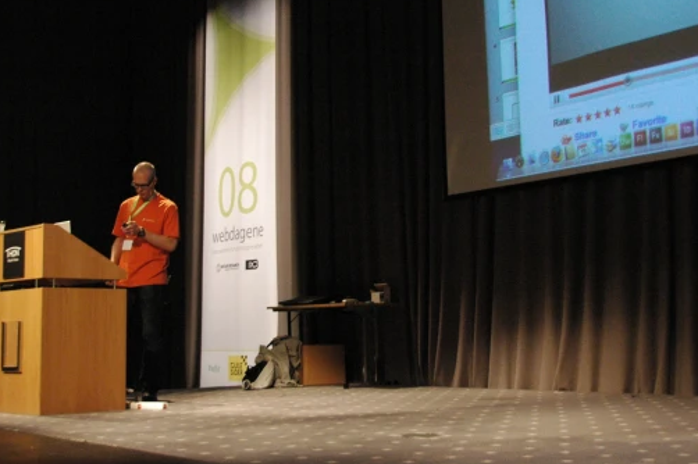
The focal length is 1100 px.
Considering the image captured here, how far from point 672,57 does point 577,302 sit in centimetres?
147

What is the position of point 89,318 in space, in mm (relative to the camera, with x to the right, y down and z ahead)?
(-1184, 396, 5088)

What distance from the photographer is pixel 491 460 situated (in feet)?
9.09

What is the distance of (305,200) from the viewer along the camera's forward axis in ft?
25.0

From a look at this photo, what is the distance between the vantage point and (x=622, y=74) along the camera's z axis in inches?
199

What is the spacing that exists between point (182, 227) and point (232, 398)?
3185mm

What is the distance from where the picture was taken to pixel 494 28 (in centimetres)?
590

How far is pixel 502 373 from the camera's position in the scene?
613 cm

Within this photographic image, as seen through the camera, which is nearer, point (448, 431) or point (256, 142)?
point (448, 431)

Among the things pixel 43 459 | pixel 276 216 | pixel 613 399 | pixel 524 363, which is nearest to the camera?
pixel 43 459

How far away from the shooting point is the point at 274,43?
26.1 feet

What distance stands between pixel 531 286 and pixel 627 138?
123 centimetres

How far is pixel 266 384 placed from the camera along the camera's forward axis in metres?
6.99

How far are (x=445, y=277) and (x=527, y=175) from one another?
111cm

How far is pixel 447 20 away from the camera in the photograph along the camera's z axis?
6.30 metres

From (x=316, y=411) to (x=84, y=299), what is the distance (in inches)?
47.4

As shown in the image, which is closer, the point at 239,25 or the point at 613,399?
the point at 613,399

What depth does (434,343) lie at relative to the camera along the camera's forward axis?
662 centimetres

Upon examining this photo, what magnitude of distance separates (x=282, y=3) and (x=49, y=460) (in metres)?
5.43

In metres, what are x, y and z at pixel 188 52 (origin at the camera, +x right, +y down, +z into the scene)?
(-1.33, -1.50, 9.12)

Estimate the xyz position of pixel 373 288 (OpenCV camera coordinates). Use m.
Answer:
(0.15, 0.34, 6.65)

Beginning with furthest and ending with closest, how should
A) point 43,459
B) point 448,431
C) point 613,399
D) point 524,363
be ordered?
point 524,363
point 613,399
point 448,431
point 43,459

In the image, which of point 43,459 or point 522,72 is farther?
point 522,72
